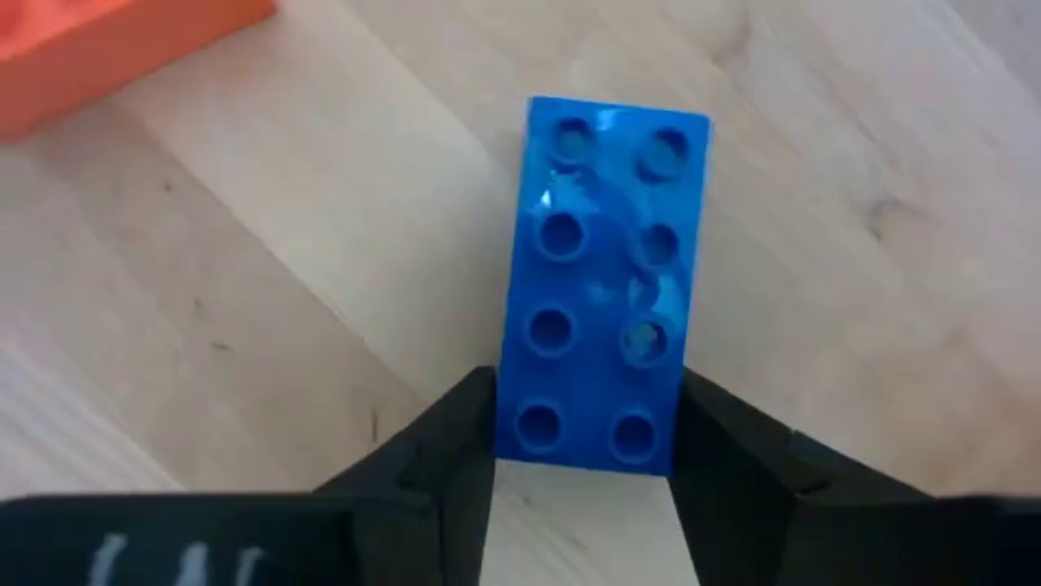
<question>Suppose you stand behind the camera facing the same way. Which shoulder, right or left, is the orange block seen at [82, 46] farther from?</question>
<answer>right</answer>
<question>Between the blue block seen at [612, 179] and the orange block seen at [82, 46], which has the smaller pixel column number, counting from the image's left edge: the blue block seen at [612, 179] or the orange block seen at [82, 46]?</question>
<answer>the orange block</answer>
